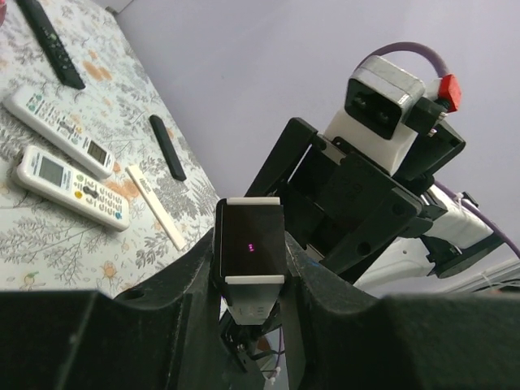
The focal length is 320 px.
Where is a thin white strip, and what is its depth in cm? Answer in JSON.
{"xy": [145, 188], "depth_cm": 49.4}
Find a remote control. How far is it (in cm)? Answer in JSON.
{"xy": [41, 172], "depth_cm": 30.3}
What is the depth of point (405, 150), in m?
0.220
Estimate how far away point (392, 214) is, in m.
0.200
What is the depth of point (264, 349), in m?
0.586
